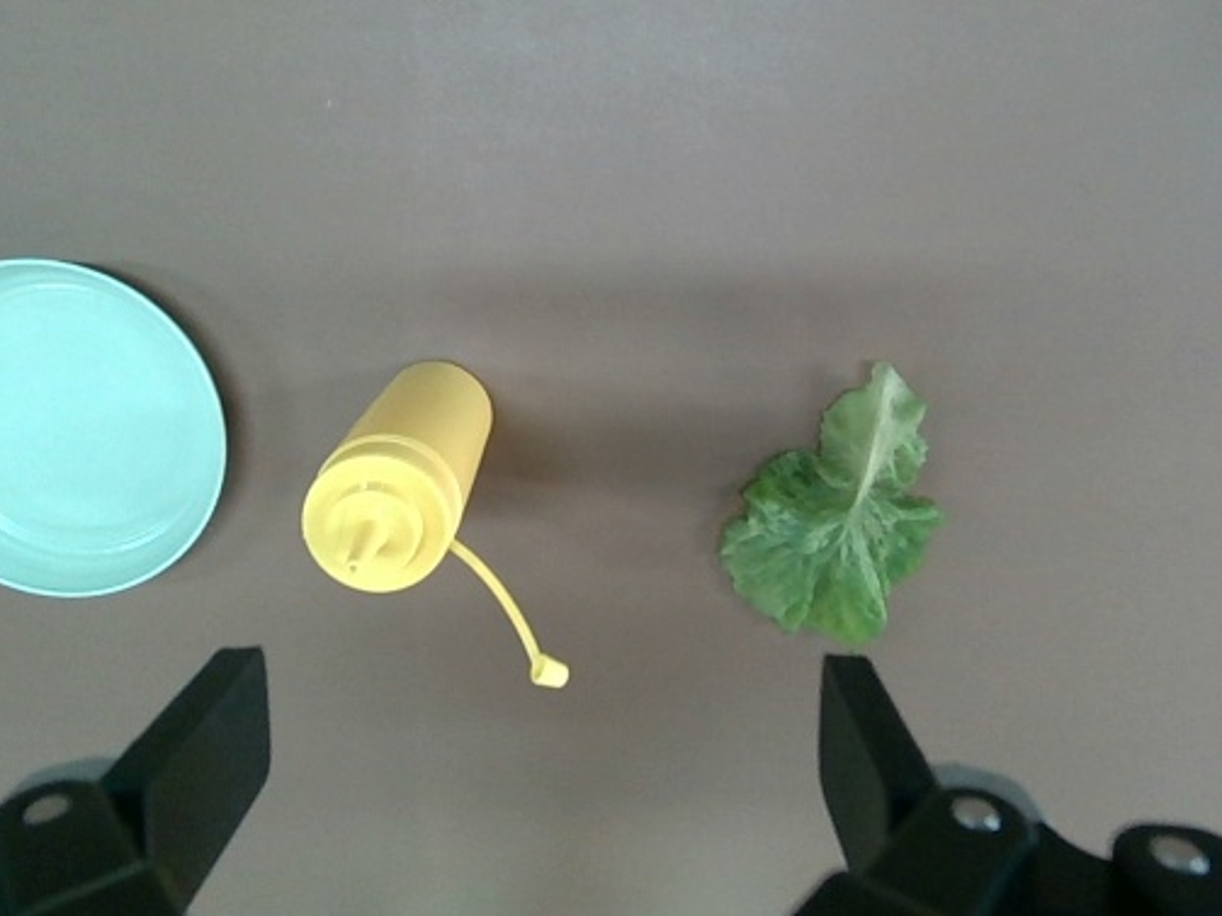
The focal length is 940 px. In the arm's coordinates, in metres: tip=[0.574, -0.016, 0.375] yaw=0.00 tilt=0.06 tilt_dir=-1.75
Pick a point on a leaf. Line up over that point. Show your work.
Leaf: pixel (834, 526)
Spot straight below the gripper: (597, 325)
Error right in the picture ≈ 0.135 m
Error up in the picture ≈ -0.116 m
Picture right, in the arm's axes = (cos(yaw), sin(yaw)) = (cos(0.00), sin(0.00)) = (1.000, 0.000)
Picture up, in the arm's axes = (-sin(yaw), cos(yaw)) = (0.000, 1.000)
Move = error right * picture right + error up * picture up = 0.135 * (1.000, 0.000) + (-0.116) * (0.000, 1.000) = (0.135, -0.116) m
New position = tip + move = (0.574, -0.016) + (0.135, -0.116) = (0.709, -0.132) m
Length of the move = sqrt(0.135^2 + (-0.116)^2) = 0.178 m
Lined up already (within 0.02 m)? 0.178 >= 0.02, so no
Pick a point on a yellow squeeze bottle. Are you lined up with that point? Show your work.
Yellow squeeze bottle: pixel (392, 492)
Spot straight below the gripper: (597, 325)
Error right in the picture ≈ -0.081 m
Error up in the picture ≈ -0.040 m
Picture right, in the arm's axes = (cos(yaw), sin(yaw)) = (cos(0.00), sin(0.00)) = (1.000, 0.000)
Picture up, in the arm's axes = (-sin(yaw), cos(yaw)) = (0.000, 1.000)
Move = error right * picture right + error up * picture up = -0.081 * (1.000, 0.000) + (-0.040) * (0.000, 1.000) = (-0.081, -0.040) m
New position = tip + move = (0.574, -0.016) + (-0.081, -0.040) = (0.493, -0.056) m
Length of the move = sqrt((-0.081)^2 + (-0.040)^2) = 0.090 m
Lined up (within 0.02 m)? 0.090 >= 0.02, so no
